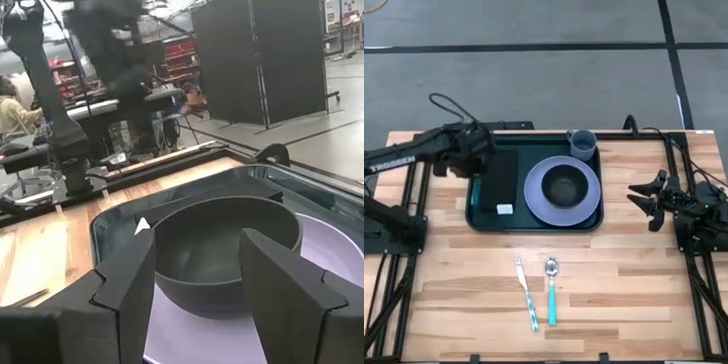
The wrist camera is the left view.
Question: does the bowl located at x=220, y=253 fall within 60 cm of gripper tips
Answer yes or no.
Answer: yes

